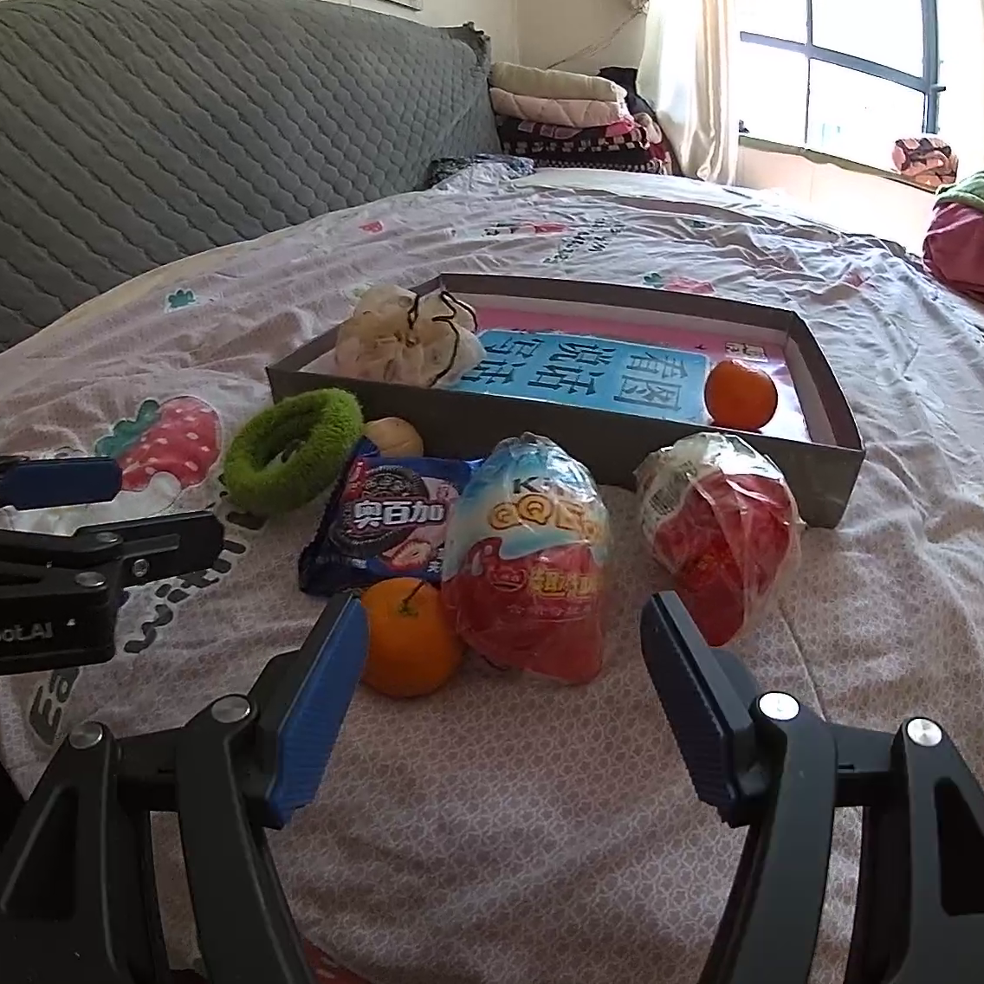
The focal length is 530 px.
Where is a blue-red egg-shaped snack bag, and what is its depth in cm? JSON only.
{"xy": [527, 559], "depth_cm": 14.4}
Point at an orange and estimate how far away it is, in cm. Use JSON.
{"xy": [739, 394], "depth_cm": 24.8}
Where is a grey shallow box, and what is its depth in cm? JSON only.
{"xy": [600, 424], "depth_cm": 21.8}
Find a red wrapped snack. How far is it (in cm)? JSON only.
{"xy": [721, 530], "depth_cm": 14.7}
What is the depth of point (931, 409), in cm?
30.2
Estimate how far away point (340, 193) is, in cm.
104.3
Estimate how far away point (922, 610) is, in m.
0.150
